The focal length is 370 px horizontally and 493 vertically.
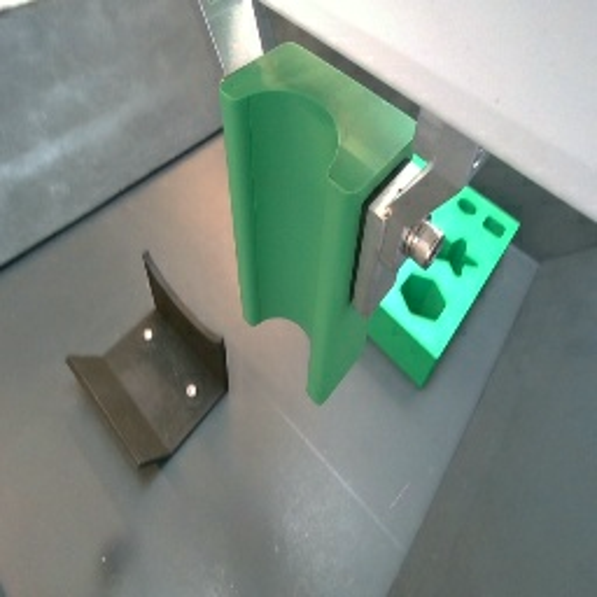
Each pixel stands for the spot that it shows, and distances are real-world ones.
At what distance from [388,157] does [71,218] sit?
0.500 meters

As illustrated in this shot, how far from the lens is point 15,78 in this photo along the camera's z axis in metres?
0.456

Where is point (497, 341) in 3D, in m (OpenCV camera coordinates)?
(0.258, 0.040, 0.452)

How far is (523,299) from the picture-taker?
1.595ft

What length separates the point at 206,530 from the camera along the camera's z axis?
32.6 centimetres

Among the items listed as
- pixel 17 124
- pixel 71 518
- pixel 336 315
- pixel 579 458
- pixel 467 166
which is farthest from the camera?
pixel 17 124

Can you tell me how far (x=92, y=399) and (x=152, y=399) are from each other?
2.22 inches

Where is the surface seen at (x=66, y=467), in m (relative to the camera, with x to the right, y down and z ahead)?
(-0.213, 0.120, 0.342)

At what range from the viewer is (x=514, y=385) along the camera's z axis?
0.387 metres

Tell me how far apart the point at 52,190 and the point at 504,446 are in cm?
57.4

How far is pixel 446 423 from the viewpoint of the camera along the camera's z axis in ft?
1.293

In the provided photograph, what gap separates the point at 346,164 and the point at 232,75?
56 millimetres

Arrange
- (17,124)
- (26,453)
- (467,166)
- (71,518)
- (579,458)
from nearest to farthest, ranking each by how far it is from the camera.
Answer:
1. (467,166)
2. (579,458)
3. (71,518)
4. (26,453)
5. (17,124)

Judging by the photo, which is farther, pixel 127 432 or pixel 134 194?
pixel 134 194

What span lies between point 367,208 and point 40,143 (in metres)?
0.516

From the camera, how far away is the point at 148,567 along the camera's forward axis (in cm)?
30.8

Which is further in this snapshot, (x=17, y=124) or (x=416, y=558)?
(x=17, y=124)

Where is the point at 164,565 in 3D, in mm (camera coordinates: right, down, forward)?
(-109, 172, 310)

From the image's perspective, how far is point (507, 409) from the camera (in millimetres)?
370

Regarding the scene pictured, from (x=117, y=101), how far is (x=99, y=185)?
100mm

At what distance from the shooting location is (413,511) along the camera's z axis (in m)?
0.347

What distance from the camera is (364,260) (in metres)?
0.121

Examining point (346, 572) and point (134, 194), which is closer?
point (346, 572)
